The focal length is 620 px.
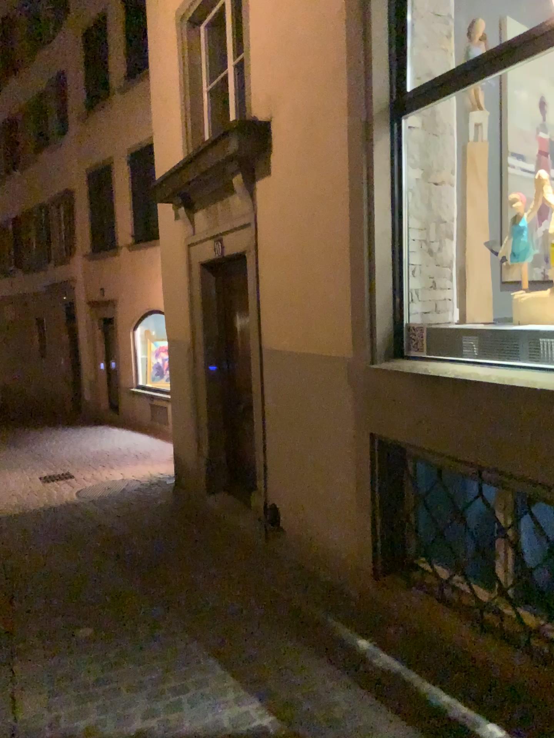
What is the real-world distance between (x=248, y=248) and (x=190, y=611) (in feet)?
8.59

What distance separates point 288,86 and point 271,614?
3.24 m

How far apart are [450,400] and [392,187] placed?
1.24 metres

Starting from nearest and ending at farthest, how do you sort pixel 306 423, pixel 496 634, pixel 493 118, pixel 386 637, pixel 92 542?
pixel 496 634 < pixel 386 637 < pixel 493 118 < pixel 306 423 < pixel 92 542

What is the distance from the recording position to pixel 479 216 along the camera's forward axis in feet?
11.2

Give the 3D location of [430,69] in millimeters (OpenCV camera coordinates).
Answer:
(923, -1747, 3680)

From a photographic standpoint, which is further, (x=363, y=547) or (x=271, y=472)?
(x=271, y=472)

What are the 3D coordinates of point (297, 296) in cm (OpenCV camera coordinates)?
(14, -42, 408)

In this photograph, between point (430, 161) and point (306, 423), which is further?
point (306, 423)

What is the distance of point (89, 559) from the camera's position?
448 centimetres

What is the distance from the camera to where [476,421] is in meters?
2.67

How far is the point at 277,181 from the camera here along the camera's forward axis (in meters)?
4.20

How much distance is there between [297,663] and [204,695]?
0.47 meters

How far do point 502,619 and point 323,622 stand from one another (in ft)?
3.07

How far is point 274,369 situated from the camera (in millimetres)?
4520

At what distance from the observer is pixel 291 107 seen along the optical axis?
395cm

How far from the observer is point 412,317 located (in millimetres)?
3713

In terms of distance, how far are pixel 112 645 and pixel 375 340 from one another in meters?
2.12

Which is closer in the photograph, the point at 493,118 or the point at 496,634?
the point at 496,634

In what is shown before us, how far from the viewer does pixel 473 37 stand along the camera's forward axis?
395 centimetres

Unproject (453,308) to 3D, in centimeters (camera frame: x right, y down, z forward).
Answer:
(103, -30, 356)

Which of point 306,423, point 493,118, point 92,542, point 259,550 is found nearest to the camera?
point 493,118

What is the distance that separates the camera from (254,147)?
4.24 metres
